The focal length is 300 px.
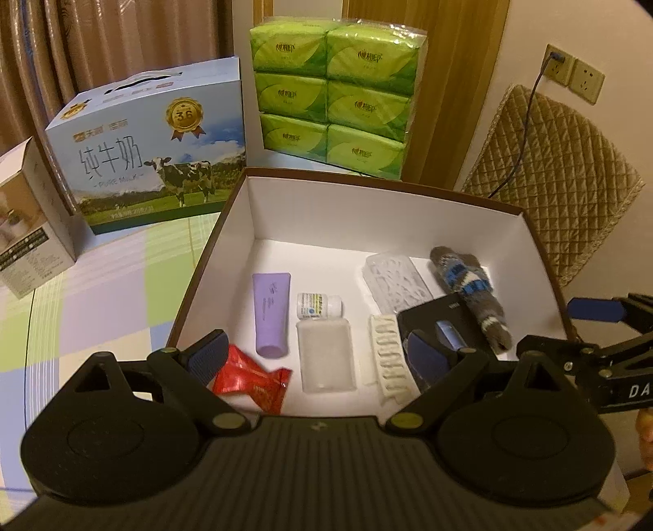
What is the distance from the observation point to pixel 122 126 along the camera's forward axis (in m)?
0.290

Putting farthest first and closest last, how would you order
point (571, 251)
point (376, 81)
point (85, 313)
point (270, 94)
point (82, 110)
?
point (571, 251), point (270, 94), point (376, 81), point (85, 313), point (82, 110)

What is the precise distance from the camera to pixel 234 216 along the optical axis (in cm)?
30.4

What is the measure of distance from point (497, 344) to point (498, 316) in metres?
0.030

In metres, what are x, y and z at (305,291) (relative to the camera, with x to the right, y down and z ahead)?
(-0.016, 0.036, 0.361)

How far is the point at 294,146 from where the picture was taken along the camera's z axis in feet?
1.723

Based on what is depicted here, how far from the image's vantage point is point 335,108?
0.438 metres

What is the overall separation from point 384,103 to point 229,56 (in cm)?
98.6

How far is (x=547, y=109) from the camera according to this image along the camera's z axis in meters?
0.509

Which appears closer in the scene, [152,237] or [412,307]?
[412,307]

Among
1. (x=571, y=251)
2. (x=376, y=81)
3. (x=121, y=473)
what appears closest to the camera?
(x=121, y=473)

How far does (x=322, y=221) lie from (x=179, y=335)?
22.3 centimetres

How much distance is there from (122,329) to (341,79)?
17.78 inches

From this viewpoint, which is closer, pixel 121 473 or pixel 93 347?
pixel 121 473

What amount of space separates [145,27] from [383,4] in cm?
90.5

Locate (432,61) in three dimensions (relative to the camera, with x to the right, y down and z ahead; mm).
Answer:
(250, -440, 534)

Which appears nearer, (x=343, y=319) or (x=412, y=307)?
(x=412, y=307)

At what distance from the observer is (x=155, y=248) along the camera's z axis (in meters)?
0.390

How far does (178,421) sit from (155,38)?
1.285m

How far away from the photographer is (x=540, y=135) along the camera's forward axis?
55.2cm

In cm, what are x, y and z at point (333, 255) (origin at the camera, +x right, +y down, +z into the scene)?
(1.9, -0.8, 39.8)

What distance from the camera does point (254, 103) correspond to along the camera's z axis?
510mm

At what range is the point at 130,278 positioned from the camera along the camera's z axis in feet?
1.164
